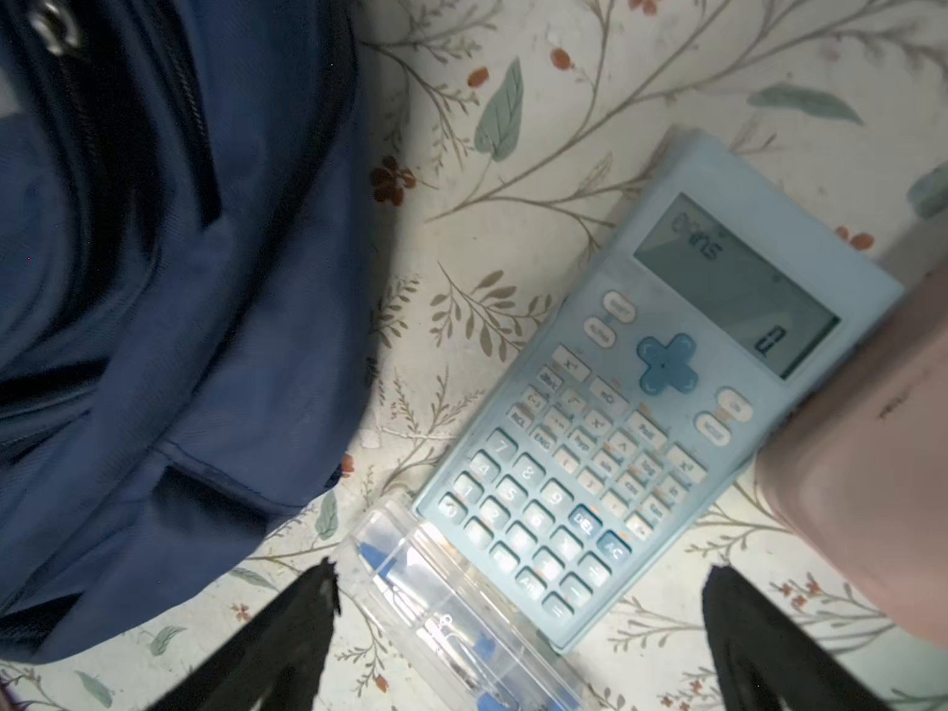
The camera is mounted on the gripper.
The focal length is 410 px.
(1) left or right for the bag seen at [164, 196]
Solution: left
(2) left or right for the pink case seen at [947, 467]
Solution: right
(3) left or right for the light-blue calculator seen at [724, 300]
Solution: right
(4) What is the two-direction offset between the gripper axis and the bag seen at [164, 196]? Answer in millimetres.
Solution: 107 to the left / 72 up
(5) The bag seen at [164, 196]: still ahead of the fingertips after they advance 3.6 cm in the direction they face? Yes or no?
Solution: yes
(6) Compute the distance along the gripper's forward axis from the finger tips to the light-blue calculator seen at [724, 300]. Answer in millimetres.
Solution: 61
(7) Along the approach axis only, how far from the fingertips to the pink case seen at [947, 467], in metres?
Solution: 0.022
